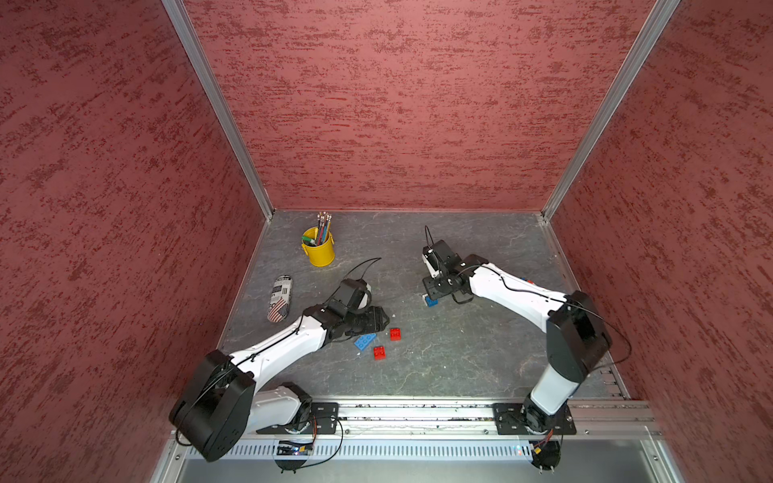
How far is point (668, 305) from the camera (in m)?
0.72
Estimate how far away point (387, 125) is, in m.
0.96
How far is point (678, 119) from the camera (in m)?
0.70
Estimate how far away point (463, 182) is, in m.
1.15
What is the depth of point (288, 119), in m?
0.95
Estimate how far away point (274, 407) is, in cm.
56.2
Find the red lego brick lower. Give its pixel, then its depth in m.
(379, 353), 0.850 m
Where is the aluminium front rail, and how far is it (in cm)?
(621, 417), 77.2 cm
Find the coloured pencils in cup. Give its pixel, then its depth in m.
(324, 219), 0.970 m
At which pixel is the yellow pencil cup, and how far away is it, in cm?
(323, 255), 102.5 cm
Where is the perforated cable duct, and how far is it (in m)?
(336, 451), 0.701 m
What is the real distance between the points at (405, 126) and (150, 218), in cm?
73.4
